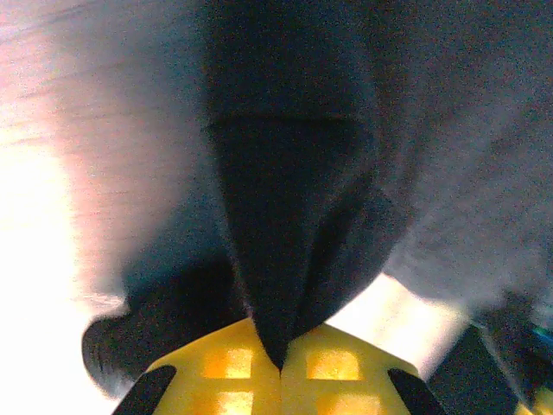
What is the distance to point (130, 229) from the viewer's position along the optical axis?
0.532 ft

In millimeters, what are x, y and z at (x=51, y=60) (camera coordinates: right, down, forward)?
(-80, -52, 118)

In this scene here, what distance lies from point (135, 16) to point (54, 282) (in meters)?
0.119

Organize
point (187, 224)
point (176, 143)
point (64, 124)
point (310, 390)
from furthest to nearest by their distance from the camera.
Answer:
point (187, 224)
point (176, 143)
point (64, 124)
point (310, 390)

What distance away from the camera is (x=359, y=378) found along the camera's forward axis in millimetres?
63

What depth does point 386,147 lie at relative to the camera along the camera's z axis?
212 mm

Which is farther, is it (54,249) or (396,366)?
(54,249)

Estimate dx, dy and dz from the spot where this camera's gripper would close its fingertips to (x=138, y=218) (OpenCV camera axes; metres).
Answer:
(-0.068, -0.029, 0.069)

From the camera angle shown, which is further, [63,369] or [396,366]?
[63,369]

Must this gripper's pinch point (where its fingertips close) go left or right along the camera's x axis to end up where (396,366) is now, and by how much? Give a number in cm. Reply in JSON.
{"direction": "right", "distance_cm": 2.1}

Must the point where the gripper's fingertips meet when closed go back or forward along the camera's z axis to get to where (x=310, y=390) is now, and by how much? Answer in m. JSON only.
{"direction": "back", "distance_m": 0.036}

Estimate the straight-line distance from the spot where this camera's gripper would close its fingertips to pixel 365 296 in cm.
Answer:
27.9

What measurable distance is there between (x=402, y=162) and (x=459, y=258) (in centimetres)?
13.7

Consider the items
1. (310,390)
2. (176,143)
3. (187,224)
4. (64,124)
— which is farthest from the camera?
(187,224)

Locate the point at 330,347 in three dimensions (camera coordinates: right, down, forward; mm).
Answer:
(11, 29, 70)

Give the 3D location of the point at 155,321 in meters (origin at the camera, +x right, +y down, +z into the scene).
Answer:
(-0.059, 0.056, 0.163)

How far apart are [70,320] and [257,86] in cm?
14.4

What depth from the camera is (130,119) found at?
0.466 feet

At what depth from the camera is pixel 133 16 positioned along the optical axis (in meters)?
0.127

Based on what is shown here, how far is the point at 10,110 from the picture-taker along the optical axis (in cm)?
11.7

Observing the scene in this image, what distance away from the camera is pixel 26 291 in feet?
0.475

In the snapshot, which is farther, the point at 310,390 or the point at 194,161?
the point at 194,161

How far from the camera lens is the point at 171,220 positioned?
173 mm

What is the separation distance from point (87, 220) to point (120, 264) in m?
0.030

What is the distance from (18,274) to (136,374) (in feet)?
0.214

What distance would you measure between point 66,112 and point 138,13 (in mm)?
47

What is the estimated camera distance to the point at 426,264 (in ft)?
0.980
